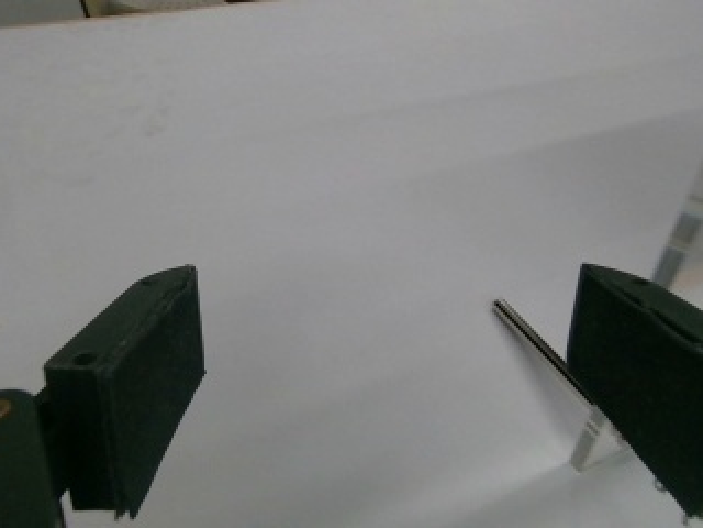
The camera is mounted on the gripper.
[request] Guess how far pixel x=352, y=359 is from the lens. A rough figure will do. Write numbers in words.
[reply] seven inches
[request] Which is further into the scene, pixel x=598, y=221 or pixel x=370, y=383?
[reply] pixel x=598, y=221
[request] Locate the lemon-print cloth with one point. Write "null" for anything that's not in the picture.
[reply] null
[request] Where in the image can you see the peg? Write "null" for anything that's not in the picture.
[reply] x=532, y=335
